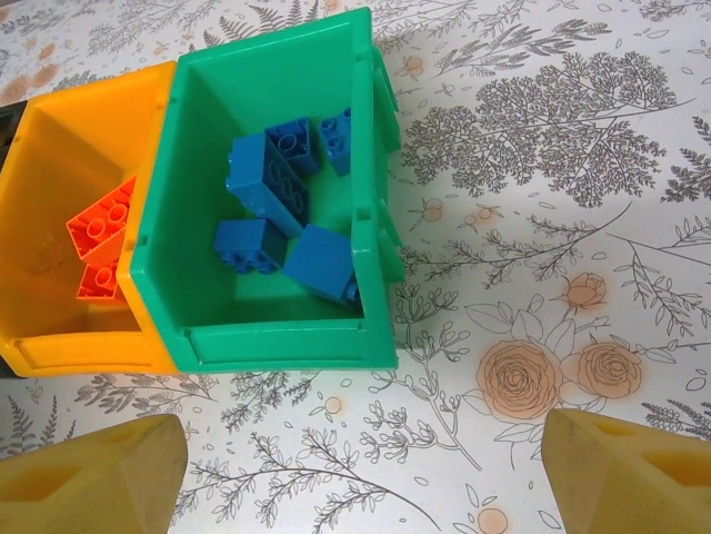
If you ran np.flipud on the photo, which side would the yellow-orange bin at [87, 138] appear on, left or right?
left

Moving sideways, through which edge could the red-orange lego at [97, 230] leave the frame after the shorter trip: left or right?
left

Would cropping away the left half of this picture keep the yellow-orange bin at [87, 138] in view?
no

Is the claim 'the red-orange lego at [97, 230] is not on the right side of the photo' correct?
yes

